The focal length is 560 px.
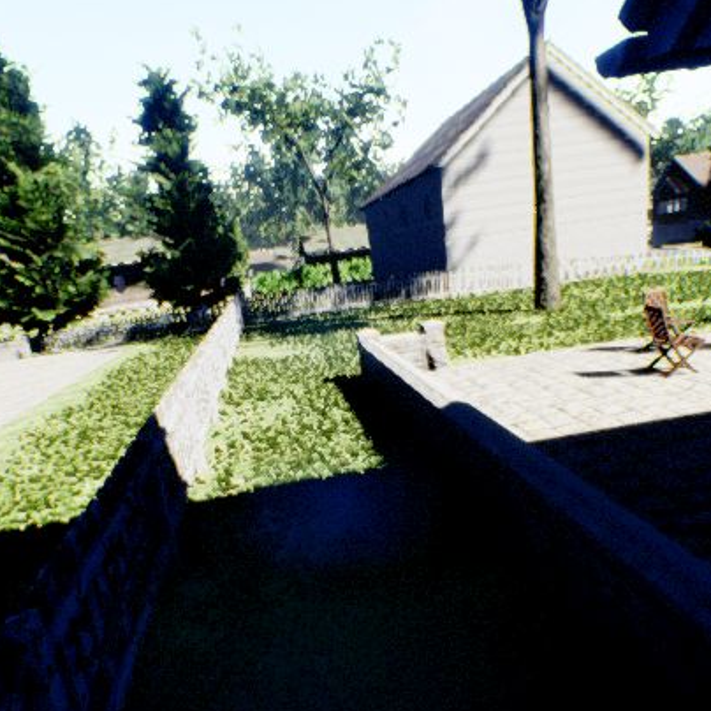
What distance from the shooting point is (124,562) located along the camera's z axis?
3755 millimetres

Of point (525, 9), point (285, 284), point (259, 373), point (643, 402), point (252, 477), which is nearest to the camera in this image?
point (252, 477)

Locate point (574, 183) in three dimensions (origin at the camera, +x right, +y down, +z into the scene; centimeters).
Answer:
(1042, -807, 2852)

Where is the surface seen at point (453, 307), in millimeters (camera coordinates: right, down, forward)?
(3854, -1838, 23024)

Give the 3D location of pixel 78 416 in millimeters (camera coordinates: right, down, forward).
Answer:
(-5975, 1325, 11768)

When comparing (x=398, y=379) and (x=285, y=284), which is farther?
(x=285, y=284)

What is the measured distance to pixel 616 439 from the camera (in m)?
6.93

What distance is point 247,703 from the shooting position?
11.0 feet

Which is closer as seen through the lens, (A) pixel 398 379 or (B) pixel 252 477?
(B) pixel 252 477

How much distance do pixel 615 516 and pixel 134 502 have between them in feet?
11.3

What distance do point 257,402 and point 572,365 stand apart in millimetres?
6123

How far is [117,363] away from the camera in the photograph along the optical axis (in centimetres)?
1970

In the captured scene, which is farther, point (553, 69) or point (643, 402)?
point (553, 69)

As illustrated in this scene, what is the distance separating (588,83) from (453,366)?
21.4m

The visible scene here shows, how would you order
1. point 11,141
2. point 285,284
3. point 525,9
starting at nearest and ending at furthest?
point 525,9, point 11,141, point 285,284

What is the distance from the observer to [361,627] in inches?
154

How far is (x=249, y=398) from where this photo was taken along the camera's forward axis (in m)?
11.5

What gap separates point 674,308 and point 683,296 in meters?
1.49

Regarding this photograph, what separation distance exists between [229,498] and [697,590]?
200 inches

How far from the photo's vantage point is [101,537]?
3.32 metres

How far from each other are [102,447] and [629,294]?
17.4m

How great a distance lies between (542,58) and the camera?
704 inches

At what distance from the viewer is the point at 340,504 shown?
603cm
